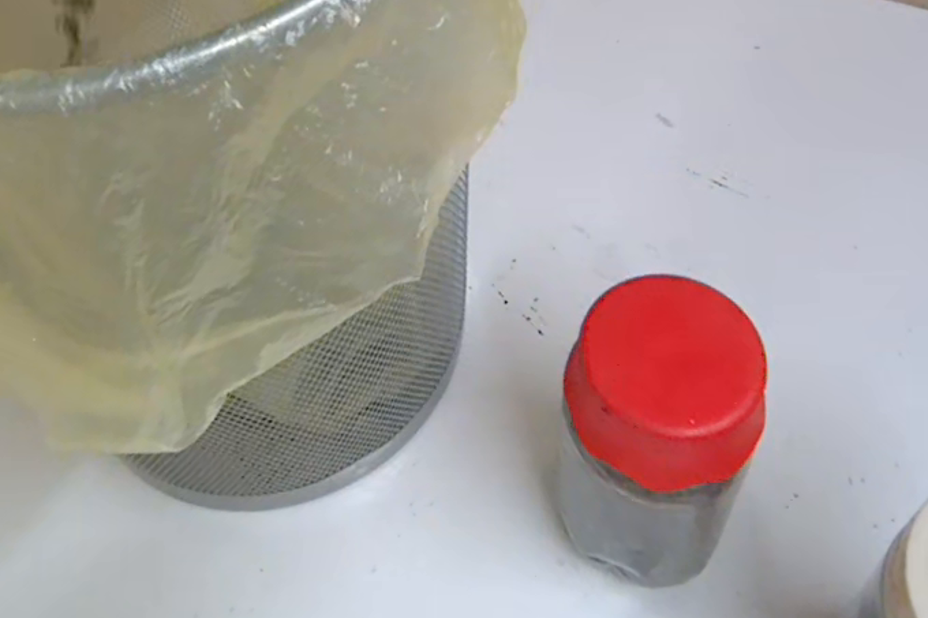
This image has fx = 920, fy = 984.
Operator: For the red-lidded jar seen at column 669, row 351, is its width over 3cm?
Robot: Yes.
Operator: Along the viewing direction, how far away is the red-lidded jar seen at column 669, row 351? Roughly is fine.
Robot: About 32cm.
